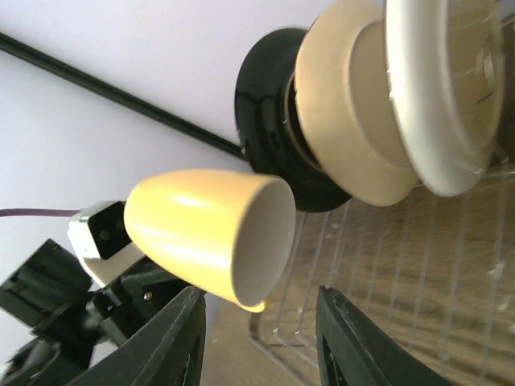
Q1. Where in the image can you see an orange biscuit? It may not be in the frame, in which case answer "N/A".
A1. N/A

